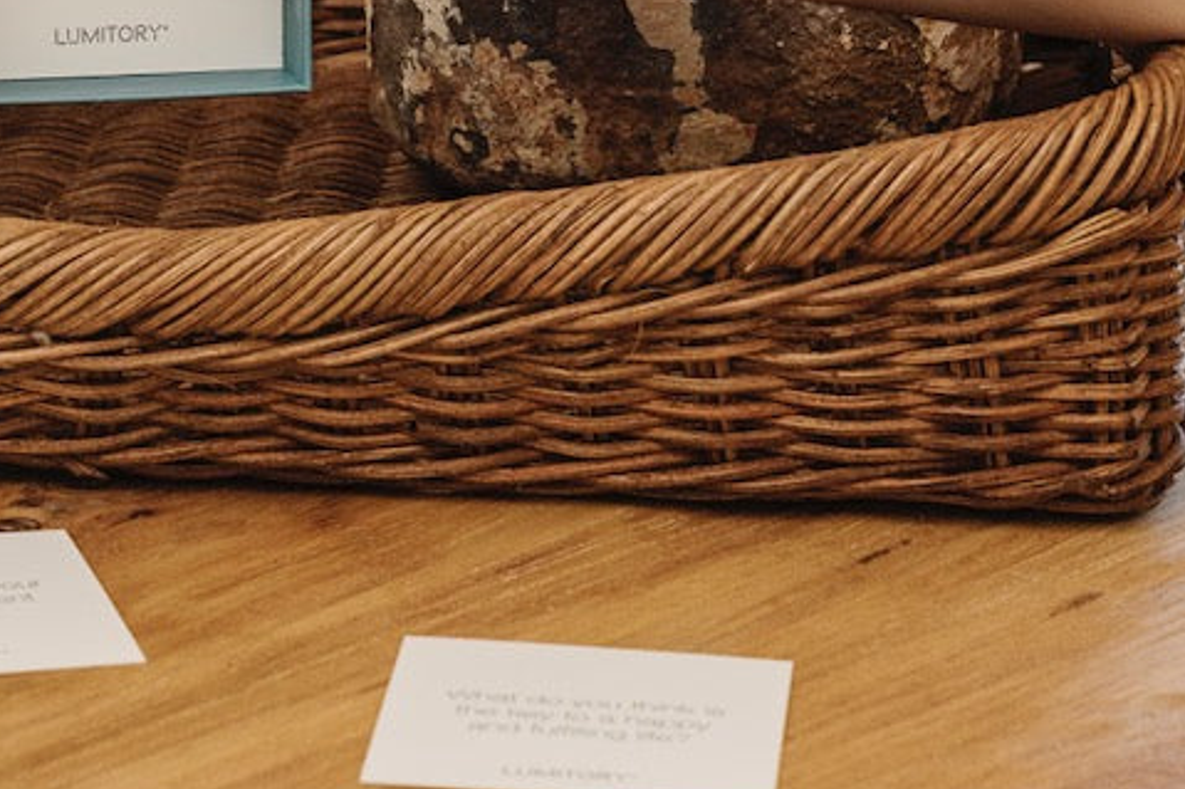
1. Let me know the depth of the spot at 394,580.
About 88.5 centimetres.
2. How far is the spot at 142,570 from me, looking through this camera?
About 89.2 centimetres.
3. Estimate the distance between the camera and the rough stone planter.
About 97.4 centimetres.
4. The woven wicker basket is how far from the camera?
About 90.1 centimetres.
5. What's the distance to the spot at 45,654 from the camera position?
About 85.8 centimetres.
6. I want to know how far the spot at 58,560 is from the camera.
About 89.2 centimetres.
